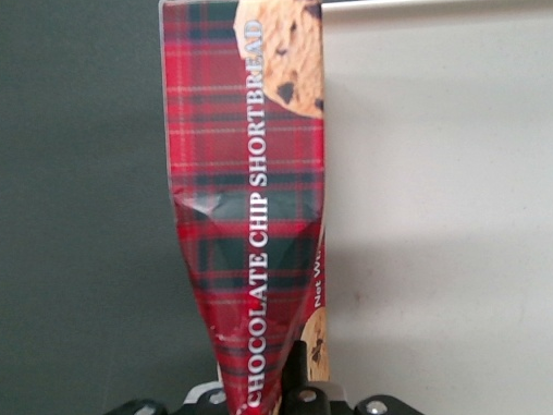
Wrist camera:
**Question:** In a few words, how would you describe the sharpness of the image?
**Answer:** Slightly soft and grainy

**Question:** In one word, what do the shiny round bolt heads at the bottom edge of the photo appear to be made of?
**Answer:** Metal

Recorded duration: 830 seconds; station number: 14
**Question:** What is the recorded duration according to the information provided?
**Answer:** The recorded duration is 830 seconds.

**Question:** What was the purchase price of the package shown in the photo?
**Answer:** The purchase price cannot be determined from the photo.

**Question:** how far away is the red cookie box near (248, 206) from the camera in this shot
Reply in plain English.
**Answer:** 9.2 centimetres, roughly.

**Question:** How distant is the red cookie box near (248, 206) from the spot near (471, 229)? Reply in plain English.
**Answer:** Around 14.8 centimetres, point to point.

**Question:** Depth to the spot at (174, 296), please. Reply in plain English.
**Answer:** The camera is 21.9 centimetres from the spot at (174, 296).

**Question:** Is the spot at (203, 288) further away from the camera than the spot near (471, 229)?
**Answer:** No.

